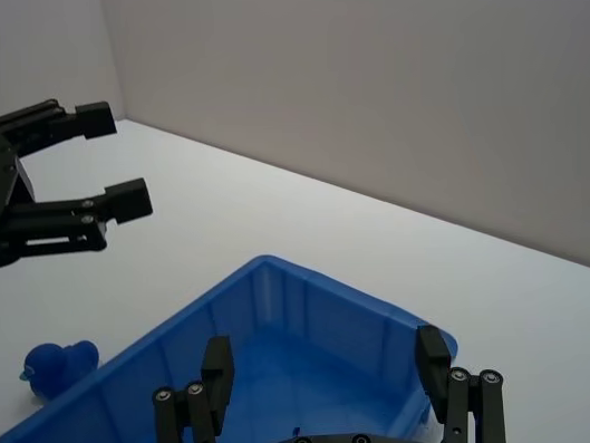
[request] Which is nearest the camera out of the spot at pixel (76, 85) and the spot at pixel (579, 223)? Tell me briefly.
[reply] The spot at pixel (579, 223) is closest.
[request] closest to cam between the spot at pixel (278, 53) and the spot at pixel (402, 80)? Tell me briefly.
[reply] Going with the spot at pixel (402, 80).
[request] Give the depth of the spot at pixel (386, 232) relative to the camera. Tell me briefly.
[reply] About 0.541 m from the camera.
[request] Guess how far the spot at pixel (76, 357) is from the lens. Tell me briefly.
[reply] Somewhere near 0.345 m.
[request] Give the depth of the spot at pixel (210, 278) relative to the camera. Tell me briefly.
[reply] Maybe 0.479 m.
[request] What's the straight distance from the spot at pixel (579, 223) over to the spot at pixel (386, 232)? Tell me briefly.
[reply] That's roughly 0.213 m.
